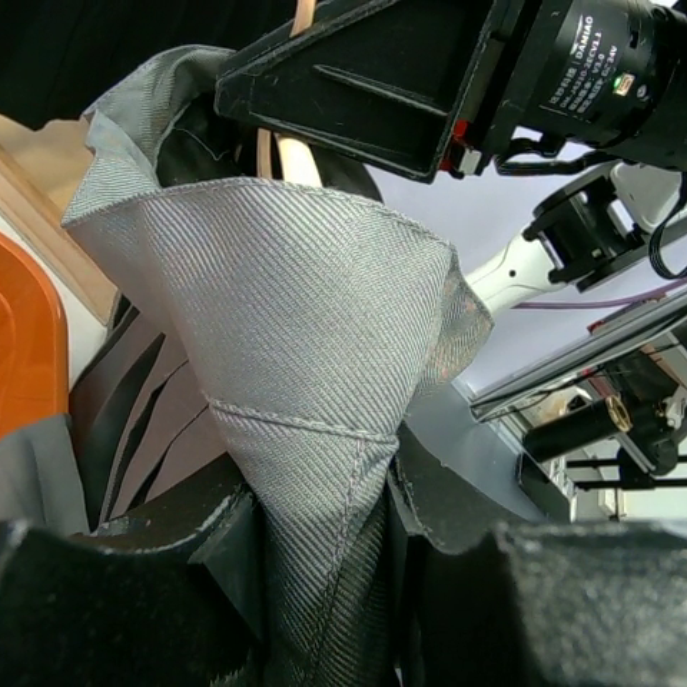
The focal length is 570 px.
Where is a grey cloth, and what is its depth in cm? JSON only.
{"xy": [317, 308], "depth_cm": 9.3}
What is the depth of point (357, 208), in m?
0.094
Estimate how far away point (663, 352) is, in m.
0.868
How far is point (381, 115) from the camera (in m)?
0.198
